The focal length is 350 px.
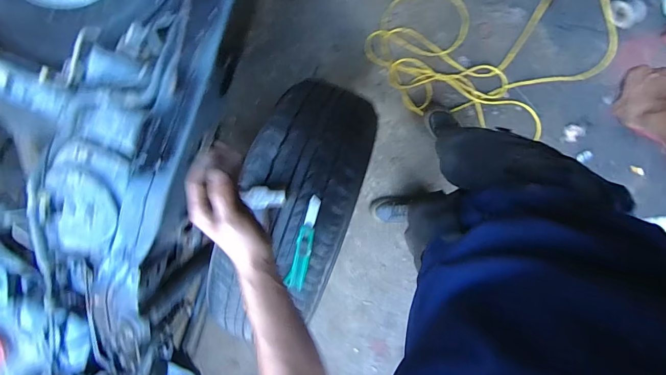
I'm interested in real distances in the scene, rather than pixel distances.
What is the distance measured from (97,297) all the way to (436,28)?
1.342m

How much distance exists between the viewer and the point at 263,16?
1.265m

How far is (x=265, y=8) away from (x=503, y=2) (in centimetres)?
88.2

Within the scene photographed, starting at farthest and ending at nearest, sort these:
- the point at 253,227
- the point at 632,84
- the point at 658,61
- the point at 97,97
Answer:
the point at 658,61, the point at 97,97, the point at 632,84, the point at 253,227

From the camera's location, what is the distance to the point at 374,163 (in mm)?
1446

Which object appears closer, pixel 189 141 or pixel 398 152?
pixel 189 141

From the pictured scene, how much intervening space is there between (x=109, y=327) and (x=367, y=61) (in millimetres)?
1193

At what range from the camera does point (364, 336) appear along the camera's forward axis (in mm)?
1605

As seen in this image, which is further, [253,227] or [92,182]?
[92,182]

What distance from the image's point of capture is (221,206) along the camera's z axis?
393 mm

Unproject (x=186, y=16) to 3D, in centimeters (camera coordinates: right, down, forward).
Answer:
(-26.2, -30.4, 61.6)

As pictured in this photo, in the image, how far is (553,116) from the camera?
1.387m

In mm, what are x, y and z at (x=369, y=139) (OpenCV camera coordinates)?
(91, -120, 858)

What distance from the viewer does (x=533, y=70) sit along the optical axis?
1351 mm

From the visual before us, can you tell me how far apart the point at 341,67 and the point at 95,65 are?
907mm

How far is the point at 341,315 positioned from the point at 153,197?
1184mm

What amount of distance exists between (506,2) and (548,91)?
0.379 meters

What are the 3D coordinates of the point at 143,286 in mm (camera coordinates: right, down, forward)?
(-387, 202, 706)

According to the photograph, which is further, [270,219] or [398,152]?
[398,152]

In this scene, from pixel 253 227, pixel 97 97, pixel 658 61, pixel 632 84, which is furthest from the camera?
pixel 658 61

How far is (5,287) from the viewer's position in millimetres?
832

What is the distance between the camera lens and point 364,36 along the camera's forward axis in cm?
135.0

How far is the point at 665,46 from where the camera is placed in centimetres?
128.4
